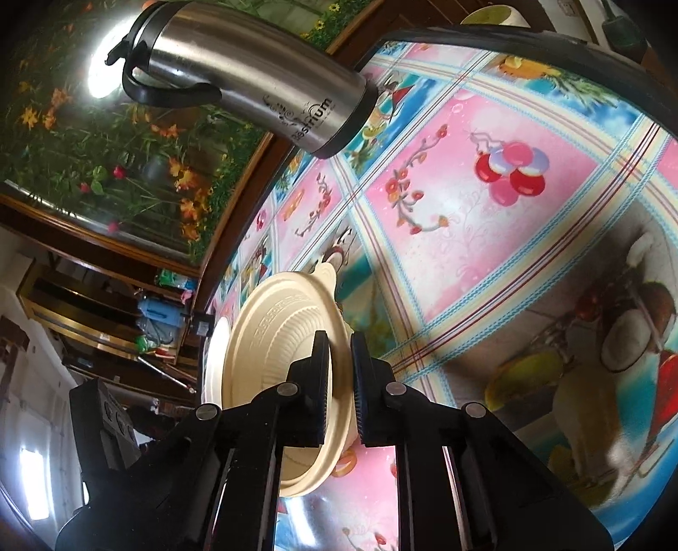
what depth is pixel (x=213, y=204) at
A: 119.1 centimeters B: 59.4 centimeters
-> A
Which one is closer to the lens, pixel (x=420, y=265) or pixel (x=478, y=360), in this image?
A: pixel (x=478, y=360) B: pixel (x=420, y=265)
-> A
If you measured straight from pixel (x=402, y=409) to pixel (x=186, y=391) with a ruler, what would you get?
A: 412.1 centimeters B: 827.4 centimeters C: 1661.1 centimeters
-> A
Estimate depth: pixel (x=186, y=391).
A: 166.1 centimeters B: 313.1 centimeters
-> B
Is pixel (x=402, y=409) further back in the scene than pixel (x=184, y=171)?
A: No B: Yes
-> A
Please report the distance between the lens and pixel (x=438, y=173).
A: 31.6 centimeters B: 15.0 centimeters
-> B
